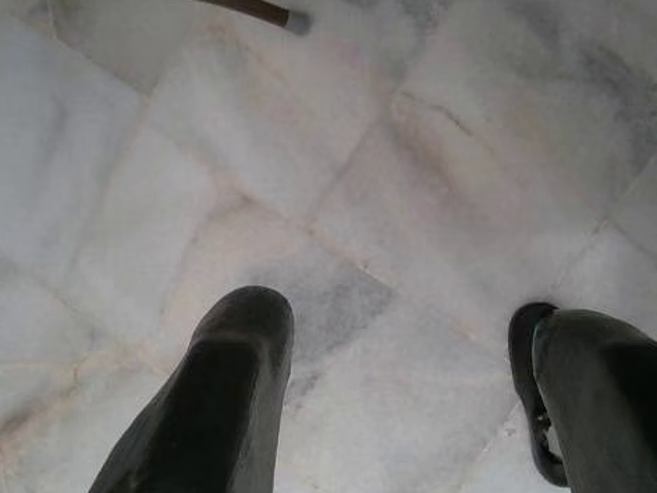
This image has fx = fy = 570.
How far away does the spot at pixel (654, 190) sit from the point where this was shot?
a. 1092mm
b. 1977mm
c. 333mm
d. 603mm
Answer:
d
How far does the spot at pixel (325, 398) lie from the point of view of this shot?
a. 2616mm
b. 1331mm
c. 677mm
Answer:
c
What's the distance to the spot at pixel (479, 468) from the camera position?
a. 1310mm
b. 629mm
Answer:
b
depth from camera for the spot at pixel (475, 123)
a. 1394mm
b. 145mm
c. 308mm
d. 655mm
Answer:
d
